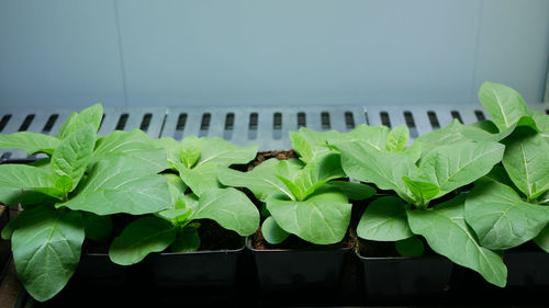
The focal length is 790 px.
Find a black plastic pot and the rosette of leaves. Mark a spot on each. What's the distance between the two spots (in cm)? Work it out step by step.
Black plastic pot: pixel (299, 274), depth ≈ 69.5 cm
Rosette of leaves: pixel (425, 190), depth ≈ 68.1 cm
Offset across the image ≈ 13.1 cm
Depth offset = 69.5 − 68.1 = 1.4 cm
Straight-line distance = √(offset across the image² + depth offset²) = √(13.1² + 1.4²) = 13.2 cm
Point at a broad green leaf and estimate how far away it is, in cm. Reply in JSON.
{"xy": [120, 190], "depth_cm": 67.2}
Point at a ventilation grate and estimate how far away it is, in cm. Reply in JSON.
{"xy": [260, 122], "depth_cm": 98.3}
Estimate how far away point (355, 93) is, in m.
1.049
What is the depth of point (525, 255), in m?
0.680
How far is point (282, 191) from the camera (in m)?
0.724
